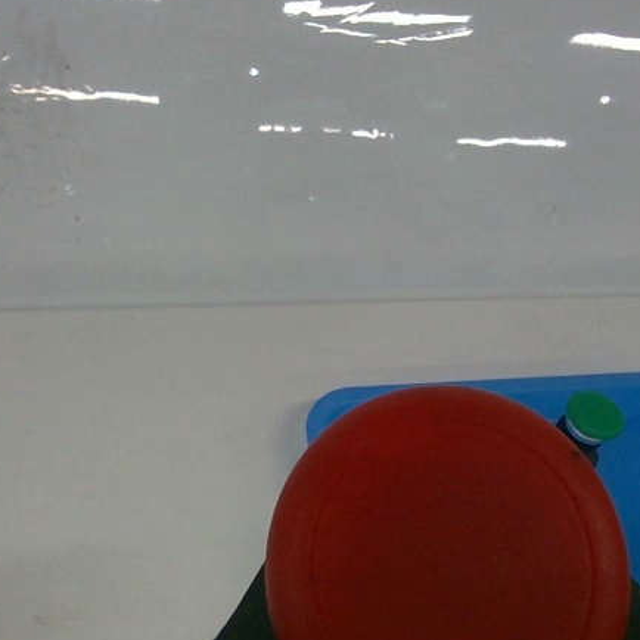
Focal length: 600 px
The green button located at column 593, row 410 — how wide is it in reality? Give it in millimeters.
=> 37 millimetres
how far between the red cap located at column 449, row 550 and the green button located at column 593, row 410
Give it in millimeters.
=> 350 millimetres
Compare the green button located at column 593, row 410 with the red cap located at column 449, row 550: which one is closer to the camera?
=> the red cap
